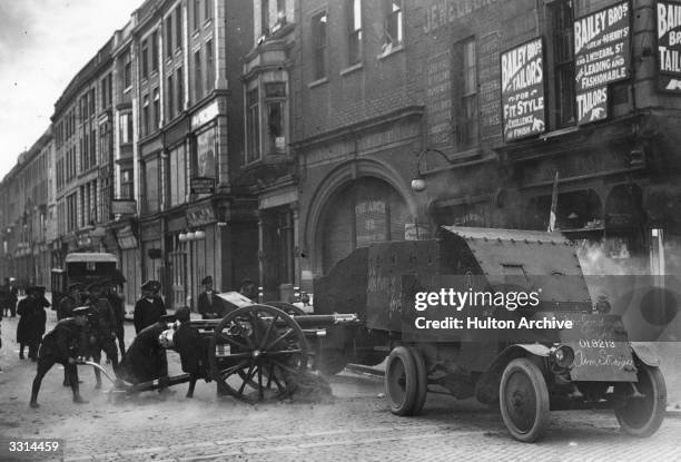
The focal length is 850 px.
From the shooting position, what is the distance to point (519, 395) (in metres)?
8.15

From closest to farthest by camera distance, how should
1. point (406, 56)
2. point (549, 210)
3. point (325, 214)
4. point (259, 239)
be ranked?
point (549, 210)
point (406, 56)
point (325, 214)
point (259, 239)

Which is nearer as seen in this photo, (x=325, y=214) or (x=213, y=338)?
(x=213, y=338)

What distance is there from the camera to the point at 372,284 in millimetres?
11227

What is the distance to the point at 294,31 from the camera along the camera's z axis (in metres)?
25.9

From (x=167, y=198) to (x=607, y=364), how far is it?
3301 centimetres

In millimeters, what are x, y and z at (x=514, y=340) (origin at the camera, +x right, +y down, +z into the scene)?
(1786, 1118, 8719)

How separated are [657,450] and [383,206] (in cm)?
1383

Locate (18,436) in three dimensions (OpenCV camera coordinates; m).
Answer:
(-3.40, 2.17, 8.97)

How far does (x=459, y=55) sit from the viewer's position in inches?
727

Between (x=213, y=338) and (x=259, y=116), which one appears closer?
(x=213, y=338)

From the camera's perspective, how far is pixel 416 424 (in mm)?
9352

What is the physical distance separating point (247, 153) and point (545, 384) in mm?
21746

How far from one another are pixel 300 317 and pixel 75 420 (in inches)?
129

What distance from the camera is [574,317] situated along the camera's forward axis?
838cm

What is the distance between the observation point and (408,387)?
9703 millimetres

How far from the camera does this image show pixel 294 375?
10.8 m

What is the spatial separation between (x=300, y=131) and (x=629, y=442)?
18.3 m

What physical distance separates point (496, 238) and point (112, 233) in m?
40.8

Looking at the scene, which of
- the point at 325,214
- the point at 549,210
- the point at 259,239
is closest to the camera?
the point at 549,210

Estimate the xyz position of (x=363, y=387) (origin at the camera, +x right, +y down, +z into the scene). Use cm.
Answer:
(34, 236, 1281)

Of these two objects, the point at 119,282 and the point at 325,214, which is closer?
the point at 325,214

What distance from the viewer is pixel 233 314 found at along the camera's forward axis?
10.9 meters
